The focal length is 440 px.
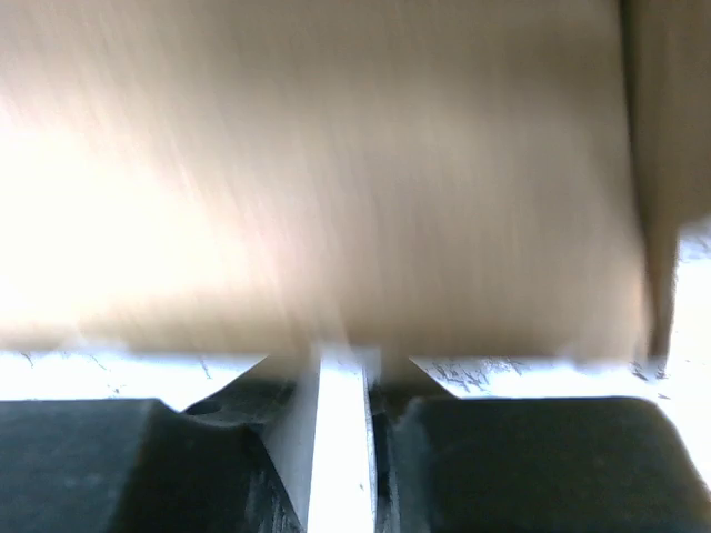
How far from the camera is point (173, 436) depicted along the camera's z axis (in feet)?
0.14

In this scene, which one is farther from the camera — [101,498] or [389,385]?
[389,385]

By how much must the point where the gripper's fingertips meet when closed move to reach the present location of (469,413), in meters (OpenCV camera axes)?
(0.015, -0.008, -0.115)

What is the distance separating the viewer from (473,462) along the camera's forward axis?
0.104 feet

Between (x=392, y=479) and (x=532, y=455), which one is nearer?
(x=532, y=455)

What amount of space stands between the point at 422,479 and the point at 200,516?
28mm

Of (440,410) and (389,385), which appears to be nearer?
(440,410)

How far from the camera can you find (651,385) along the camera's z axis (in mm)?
186

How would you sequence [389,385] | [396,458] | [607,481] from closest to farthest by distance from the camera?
[607,481], [396,458], [389,385]

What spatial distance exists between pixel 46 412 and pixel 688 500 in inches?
1.90

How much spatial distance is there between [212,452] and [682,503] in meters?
0.04

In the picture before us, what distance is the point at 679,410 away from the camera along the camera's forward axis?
184 mm

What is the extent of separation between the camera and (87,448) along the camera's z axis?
0.03 metres

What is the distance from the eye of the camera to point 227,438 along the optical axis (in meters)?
0.05

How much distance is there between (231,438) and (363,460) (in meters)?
0.16

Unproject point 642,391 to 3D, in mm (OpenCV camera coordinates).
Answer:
(122, 53, 185)

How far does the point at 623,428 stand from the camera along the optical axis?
0.03m

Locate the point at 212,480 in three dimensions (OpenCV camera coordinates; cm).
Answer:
(-1.8, 2.6, 5.4)

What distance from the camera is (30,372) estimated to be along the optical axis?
8.50 inches

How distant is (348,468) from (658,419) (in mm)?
184

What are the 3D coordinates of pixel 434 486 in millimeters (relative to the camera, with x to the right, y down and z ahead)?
(7, 19, 38)

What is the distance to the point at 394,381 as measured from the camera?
0.299ft

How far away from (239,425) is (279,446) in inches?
0.91

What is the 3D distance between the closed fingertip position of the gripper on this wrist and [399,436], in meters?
0.10

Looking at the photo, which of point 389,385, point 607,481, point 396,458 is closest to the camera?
point 607,481
